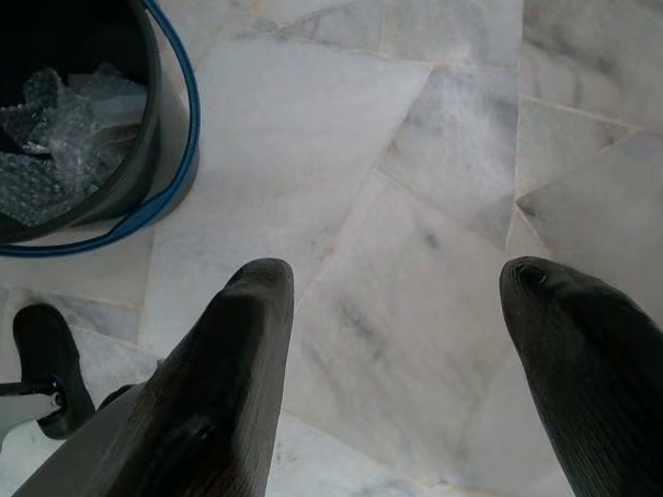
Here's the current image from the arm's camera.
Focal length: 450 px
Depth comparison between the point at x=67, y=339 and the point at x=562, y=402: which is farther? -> the point at x=67, y=339
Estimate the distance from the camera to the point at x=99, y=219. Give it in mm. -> 442 millimeters
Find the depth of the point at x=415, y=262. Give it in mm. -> 662 millimeters
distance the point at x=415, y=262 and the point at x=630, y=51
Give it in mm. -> 477 millimeters
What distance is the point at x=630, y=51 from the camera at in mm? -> 681 millimeters
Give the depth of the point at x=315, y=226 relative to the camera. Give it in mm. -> 655 millimeters
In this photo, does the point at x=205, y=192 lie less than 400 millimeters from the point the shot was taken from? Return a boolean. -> false
